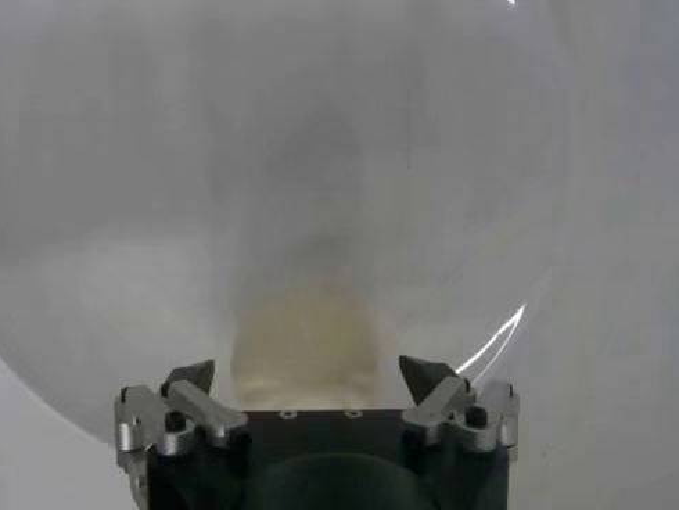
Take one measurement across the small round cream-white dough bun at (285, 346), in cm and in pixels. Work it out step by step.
Actual size ≈ 7.9 cm
Edges: (233, 349), (375, 343)
Size in pixels = sqrt((375 - 233)^2 + (349 - 343)^2) = 142 px
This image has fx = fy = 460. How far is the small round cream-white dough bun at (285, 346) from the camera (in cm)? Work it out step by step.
Depth = focal length * actual size / size in pixels = 460 * 7.9 / 142 = 25.6 cm
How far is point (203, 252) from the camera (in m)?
0.237
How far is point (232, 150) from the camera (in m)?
0.229
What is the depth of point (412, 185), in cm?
24.5
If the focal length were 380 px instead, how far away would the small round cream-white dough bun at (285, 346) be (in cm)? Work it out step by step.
Depth = focal length * actual size / size in pixels = 380 * 7.9 / 142 = 21.1 cm
